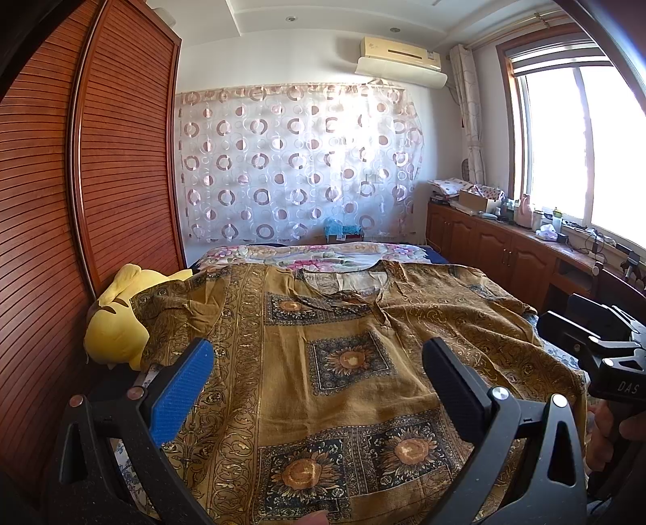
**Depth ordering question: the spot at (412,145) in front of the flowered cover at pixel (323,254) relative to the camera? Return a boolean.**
false

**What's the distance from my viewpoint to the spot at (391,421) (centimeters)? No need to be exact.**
approximately 19cm

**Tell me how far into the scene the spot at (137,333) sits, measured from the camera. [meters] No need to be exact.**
approximately 0.49m

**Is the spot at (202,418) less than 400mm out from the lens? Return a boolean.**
true

